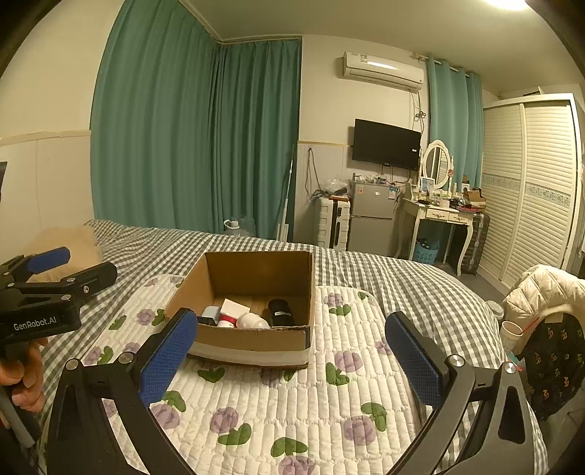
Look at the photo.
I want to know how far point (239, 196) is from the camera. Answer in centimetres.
It's roughly 241.1 cm from the lens.
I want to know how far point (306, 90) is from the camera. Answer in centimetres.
It's roughly 194.7 cm from the lens.
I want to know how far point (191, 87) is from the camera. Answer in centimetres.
It's roughly 149.8 cm from the lens.
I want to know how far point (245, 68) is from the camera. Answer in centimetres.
It's roughly 189.8 cm from the lens.
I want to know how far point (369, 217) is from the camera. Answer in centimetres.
It's roughly 193.9 cm from the lens.
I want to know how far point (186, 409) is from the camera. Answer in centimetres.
It's roughly 23.5 cm from the lens.
